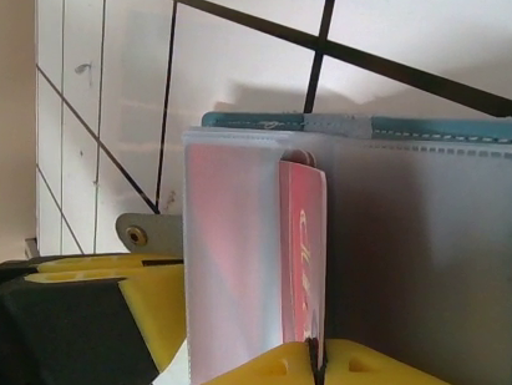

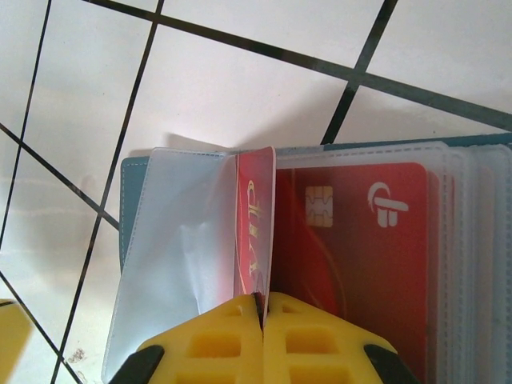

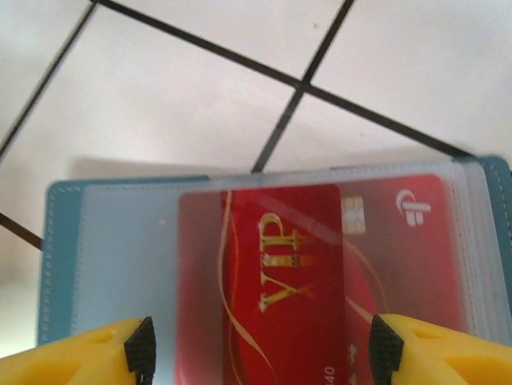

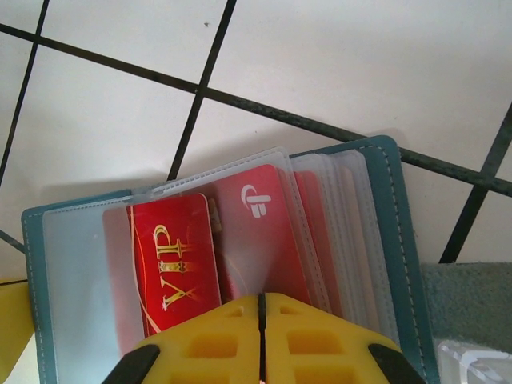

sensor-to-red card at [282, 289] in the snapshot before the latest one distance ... 11.3 centimetres.
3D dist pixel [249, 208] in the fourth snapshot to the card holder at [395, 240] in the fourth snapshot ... 4.4 centimetres.
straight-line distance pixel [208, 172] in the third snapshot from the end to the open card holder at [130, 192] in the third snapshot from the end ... 4.4 centimetres.
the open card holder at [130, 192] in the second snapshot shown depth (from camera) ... 14.9 centimetres.
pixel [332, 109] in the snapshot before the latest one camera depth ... 13.9 centimetres.
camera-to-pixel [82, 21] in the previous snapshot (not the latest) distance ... 16.2 centimetres.
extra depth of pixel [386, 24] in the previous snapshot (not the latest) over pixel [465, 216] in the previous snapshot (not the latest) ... 3.2 centimetres.
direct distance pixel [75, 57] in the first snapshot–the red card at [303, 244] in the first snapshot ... 30.2 centimetres.
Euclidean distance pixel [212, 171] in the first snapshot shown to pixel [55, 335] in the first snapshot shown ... 7.6 centimetres.
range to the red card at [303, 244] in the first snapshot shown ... 10.6 centimetres.
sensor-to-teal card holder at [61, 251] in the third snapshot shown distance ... 12.7 centimetres.
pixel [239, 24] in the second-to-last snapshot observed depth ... 15.2 centimetres.
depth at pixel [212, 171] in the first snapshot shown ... 14.5 centimetres.
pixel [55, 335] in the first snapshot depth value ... 16.6 centimetres.
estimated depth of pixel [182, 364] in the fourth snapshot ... 5.8 centimetres.
